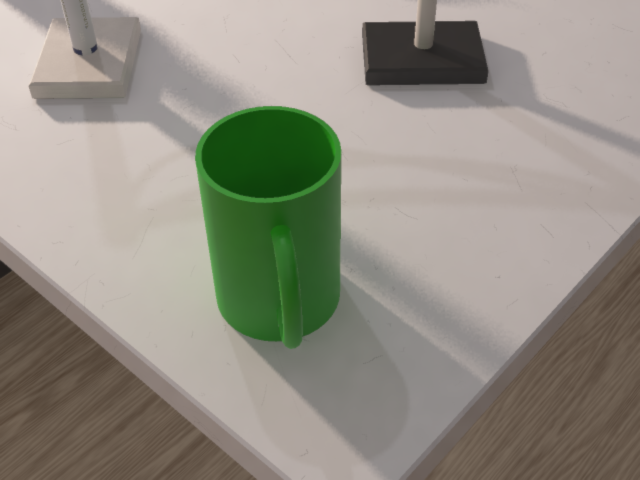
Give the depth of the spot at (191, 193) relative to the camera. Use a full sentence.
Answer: In camera coordinates, the spot at (191, 193) has a depth of 57.6 centimeters.
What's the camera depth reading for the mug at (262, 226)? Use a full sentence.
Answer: In camera coordinates, the mug at (262, 226) has a depth of 42.6 centimeters.
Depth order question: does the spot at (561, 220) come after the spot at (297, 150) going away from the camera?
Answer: yes
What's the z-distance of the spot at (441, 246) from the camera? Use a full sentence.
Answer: The estimated depth of the spot at (441, 246) from the camera is 54.2 centimeters.
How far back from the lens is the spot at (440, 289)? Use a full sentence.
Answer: The distance between the lens and the spot at (440, 289) is 51.8 centimeters.
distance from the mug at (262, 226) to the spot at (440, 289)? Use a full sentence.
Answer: The vector from the mug at (262, 226) to the spot at (440, 289) has a length of 13.9 centimeters.
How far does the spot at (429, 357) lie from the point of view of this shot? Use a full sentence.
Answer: The depth of the spot at (429, 357) is 48.5 centimeters.
